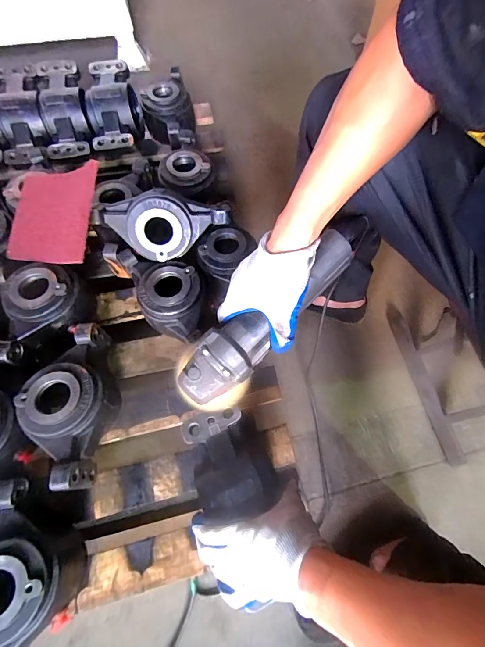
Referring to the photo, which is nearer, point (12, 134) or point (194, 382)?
point (194, 382)

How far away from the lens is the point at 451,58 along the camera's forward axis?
25.4cm

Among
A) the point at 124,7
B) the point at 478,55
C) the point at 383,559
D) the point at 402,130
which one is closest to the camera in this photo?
the point at 478,55

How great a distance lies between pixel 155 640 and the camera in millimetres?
571

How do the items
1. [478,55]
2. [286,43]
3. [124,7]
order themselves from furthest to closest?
[286,43], [124,7], [478,55]

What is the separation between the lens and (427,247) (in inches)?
17.08

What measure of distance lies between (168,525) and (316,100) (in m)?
0.665

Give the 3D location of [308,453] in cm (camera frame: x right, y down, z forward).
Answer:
(13.5, 24.0, 64.9)

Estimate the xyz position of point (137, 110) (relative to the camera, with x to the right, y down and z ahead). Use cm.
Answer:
(-23.7, -51.1, 83.6)

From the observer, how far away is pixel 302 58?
122.7 cm

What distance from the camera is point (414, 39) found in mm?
251

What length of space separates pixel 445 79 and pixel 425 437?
23.95 inches

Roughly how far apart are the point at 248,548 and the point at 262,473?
0.268 ft

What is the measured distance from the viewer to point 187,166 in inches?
28.66

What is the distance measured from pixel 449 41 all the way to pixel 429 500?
2.225 ft

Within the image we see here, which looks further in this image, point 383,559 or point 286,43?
point 286,43

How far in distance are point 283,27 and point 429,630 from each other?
1.644 metres

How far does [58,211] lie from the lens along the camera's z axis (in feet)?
1.949

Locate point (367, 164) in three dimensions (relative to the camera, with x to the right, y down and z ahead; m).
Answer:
(0.127, -0.158, 0.318)

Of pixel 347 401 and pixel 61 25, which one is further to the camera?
pixel 61 25

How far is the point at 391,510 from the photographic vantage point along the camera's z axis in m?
0.601

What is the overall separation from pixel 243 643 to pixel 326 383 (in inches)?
16.74

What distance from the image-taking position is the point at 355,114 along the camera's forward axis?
29.6 centimetres
